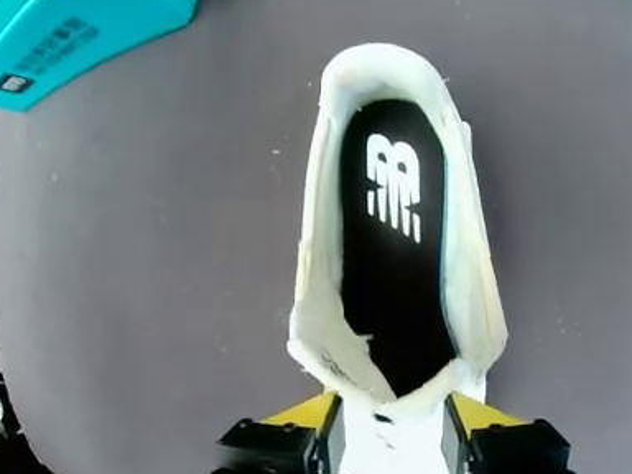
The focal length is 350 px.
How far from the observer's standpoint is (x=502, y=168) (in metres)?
0.20

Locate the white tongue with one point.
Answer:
(395, 463)

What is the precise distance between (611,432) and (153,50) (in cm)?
54.9

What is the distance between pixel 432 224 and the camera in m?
0.18

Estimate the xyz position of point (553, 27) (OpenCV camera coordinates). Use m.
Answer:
(0.167, -0.169, 0.183)

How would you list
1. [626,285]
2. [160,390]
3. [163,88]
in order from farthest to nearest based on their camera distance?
[160,390] > [163,88] > [626,285]

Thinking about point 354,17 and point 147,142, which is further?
point 147,142

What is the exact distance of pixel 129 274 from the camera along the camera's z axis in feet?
0.97

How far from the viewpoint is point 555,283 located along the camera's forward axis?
19.5 cm

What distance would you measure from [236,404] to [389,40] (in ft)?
1.03

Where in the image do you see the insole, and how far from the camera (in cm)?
[390, 241], 18.7 cm

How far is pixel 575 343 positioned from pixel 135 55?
471mm

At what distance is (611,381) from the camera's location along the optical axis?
18.0cm

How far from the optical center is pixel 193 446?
29.3 centimetres

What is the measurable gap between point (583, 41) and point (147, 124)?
37.1cm

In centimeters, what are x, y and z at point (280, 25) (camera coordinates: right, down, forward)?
(-3.7, -16.9, 24.2)

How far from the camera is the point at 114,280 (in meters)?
0.30

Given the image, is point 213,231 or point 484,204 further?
point 213,231

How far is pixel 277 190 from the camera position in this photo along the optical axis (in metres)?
0.25
